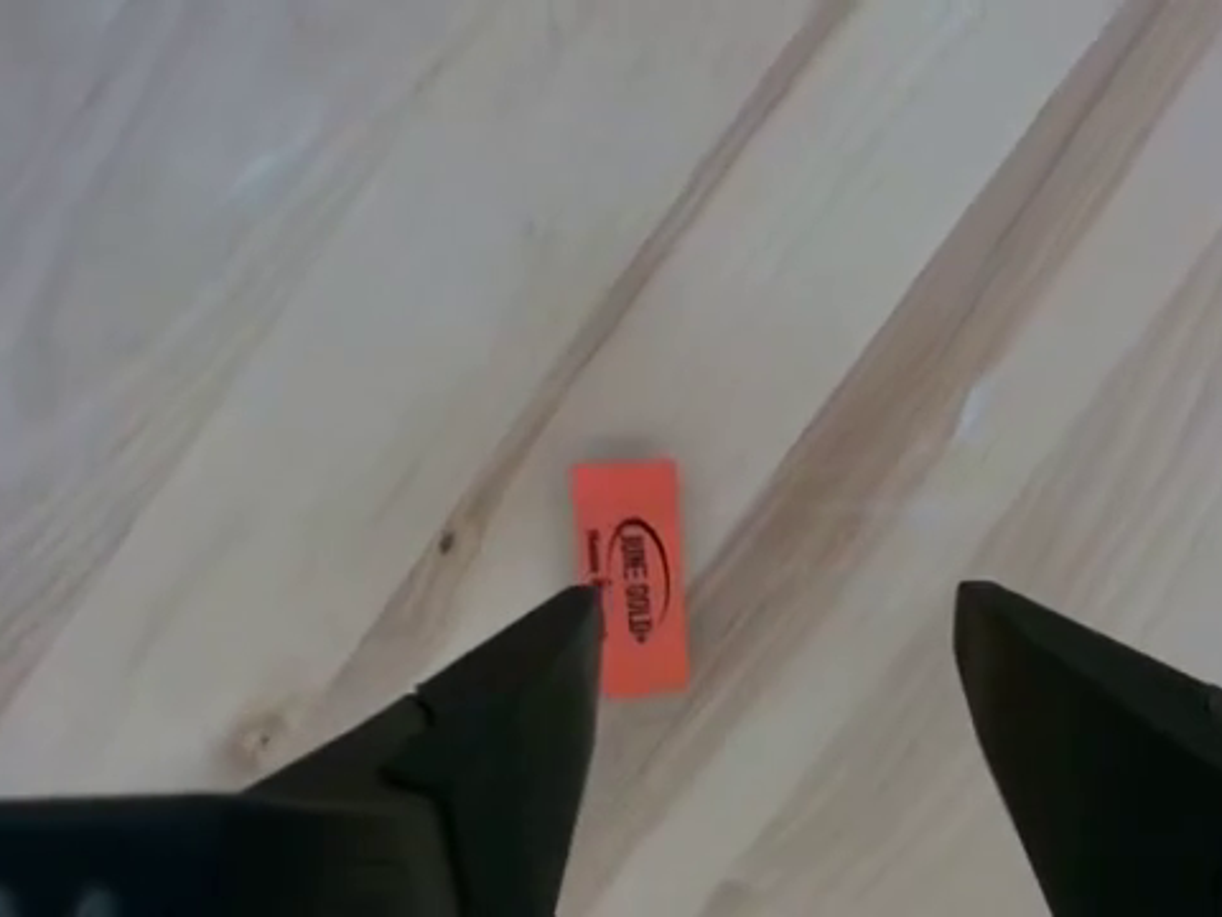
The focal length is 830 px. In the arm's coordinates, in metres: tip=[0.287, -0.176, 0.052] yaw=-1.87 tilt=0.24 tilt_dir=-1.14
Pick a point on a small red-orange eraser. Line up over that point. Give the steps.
Small red-orange eraser: pixel (625, 492)
Going straight down, the gripper lands at: (694, 506)
Offset right in the picture ≈ -0.014 m
Offset up in the picture ≈ 0.005 m
Picture right, in the arm's axes = (cos(yaw), sin(yaw)) = (cos(-1.87), sin(-1.87)) = (-0.295, -0.956)
Picture up, in the arm's axes = (-sin(yaw), cos(yaw)) = (0.956, -0.295)
Move = offset right · picture right + offset up · picture up = -0.014 · (-0.295, -0.956) + 0.005 · (0.956, -0.295) = (0.009, 0.012) m
Target = tip + move = (0.287, -0.176) + (0.009, 0.012) = (0.296, -0.164) m
Length of the move = √(0.009² + 0.012²) = 0.015 m
Lined up to begin with (within 0.02 m)? 0.015 < 0.02, so yes
